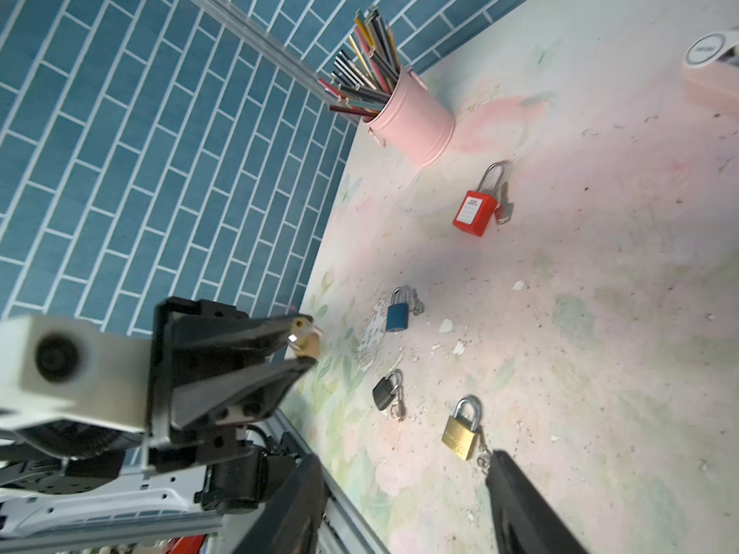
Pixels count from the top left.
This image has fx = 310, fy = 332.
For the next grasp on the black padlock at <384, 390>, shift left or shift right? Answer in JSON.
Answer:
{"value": "left"}
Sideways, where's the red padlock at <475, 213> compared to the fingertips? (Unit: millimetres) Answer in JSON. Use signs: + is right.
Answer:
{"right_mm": 95}
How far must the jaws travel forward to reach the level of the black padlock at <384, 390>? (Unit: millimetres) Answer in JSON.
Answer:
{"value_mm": 258}
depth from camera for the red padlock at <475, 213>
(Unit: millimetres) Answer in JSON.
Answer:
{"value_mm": 375}
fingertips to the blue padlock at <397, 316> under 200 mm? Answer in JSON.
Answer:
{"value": false}
